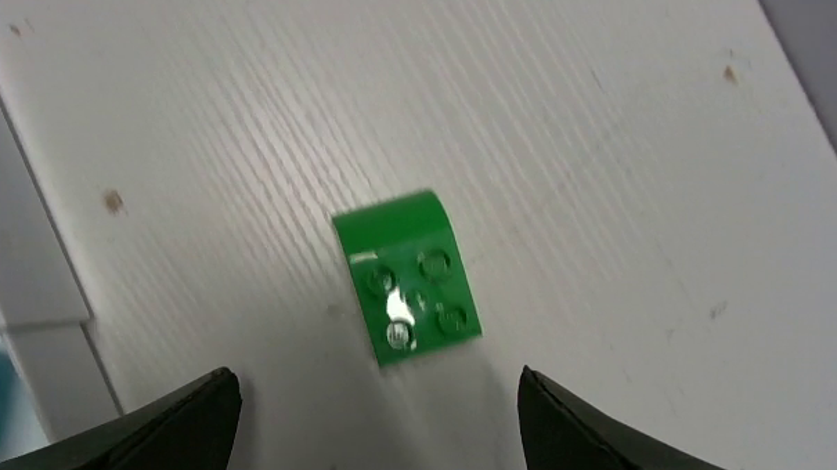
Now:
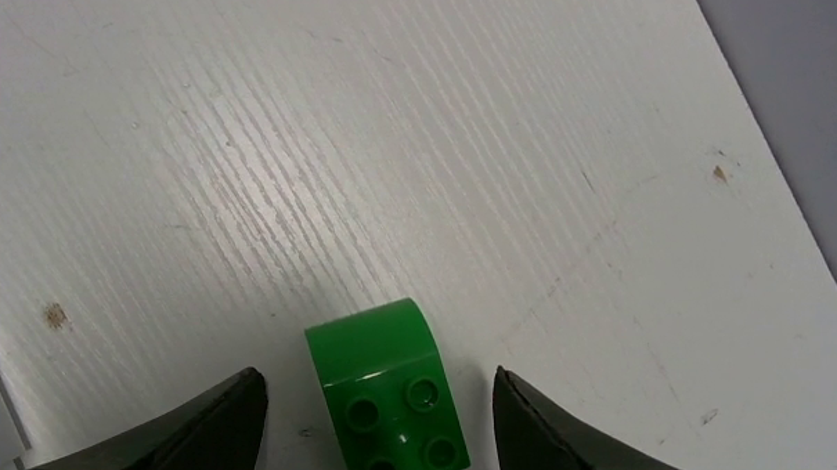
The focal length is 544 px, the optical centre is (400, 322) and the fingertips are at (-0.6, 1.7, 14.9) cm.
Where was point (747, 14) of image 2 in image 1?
out of view
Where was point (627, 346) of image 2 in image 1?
[635, 239]
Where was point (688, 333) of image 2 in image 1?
[697, 229]
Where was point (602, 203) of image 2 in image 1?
[611, 102]
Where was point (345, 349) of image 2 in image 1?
[367, 229]
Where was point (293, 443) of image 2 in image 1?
[321, 321]
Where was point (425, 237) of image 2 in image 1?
[442, 133]
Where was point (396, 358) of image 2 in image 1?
[414, 237]
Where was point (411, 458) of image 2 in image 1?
[426, 320]
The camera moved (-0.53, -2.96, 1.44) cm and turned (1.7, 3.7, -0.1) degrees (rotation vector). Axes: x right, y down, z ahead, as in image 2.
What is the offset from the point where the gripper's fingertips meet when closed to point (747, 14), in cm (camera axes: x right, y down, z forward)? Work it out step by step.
Match in image 1: out of view, so can't triangulate
Depth ≈ 16.6 cm
Right of the camera ≈ 10.8 cm
Down from the camera ≈ -9.5 cm
From the fingertips = (right, down, depth) − fingertips = (10.8, -9.5, 16.6) − (-0.6, 1.7, 14.9) = (11.4, -11.2, 1.7) cm
Between the fingers? no
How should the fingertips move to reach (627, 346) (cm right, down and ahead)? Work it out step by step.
Match in image 1: (635, 239)
Lens distortion: small
Without the rotation = (635, 239) rotated by (-1.7, -3.7, 0.1) degrees = (594, 258)
Parallax in y = 258 − 346 = -88 px
Pixels from centre = 258 − 322 = -64 px
Depth = (focal length × move down − pixels from centre × move ahead) / parallax = (544 × (-2.96) − (-64) × 1.44) / (-88) = (-1610.24 − (-92.16)) / (-88) = -1518.08 / (-88) = 17.3 cm
Right of the camera = (x − centre x) × depth / focal length = (627 − 400) × 17.3 / 544 = 7.2 cm
Down from the camera = (y − centre y) × depth / focal length = (346 − 322) × 17.3 / 544 = 0.8 cm
From the fingertips = (right, down, depth) − fingertips = (7.2, 0.8, 17.3) − (-0.6, 1.7, 14.9) = (7.8, -0.9, 2.4) cm
Between the fingers? no
